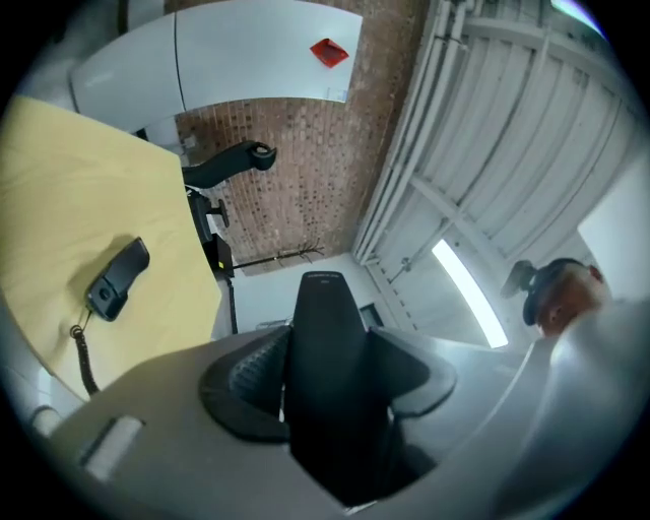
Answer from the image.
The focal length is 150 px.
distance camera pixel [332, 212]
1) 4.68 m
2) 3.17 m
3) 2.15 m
3)
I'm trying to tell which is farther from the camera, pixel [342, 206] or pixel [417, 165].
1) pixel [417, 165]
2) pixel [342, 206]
2)
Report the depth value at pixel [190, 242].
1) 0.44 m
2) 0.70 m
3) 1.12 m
1)
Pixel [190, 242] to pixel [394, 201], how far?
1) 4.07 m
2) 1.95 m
2)
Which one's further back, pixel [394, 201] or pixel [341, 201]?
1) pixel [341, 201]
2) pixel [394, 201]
1)
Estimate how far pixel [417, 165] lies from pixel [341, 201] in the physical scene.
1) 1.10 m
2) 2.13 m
1)
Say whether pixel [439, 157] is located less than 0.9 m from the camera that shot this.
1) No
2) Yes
1)
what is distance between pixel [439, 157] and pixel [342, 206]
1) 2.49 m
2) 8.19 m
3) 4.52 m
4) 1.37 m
4)
